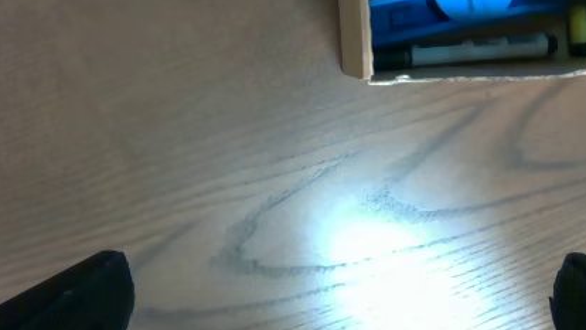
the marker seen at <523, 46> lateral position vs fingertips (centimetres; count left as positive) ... -12
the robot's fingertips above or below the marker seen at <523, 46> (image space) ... below
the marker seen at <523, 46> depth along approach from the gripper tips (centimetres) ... 22
